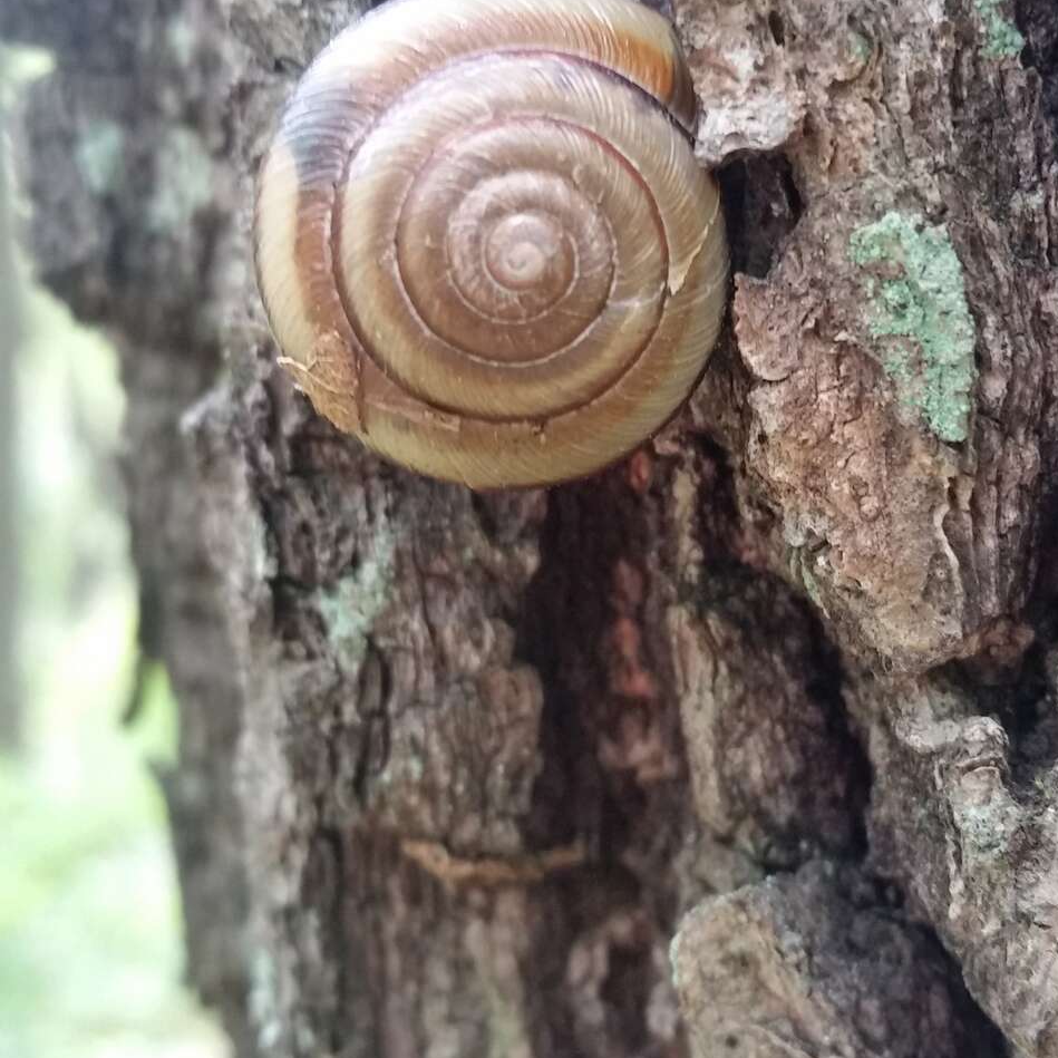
How wide does the pale green lichen at <920, 320> measure? Give it in metres. -> Approximately 0.006 m
How long is the pale green lichen at <920, 320>? Give it in metres. -> Approximately 0.013 m
Tell me the distance between the snail shell at <492, 231> and the pale green lichen at <920, 320>. Give it in metres. -> Approximately 0.023 m
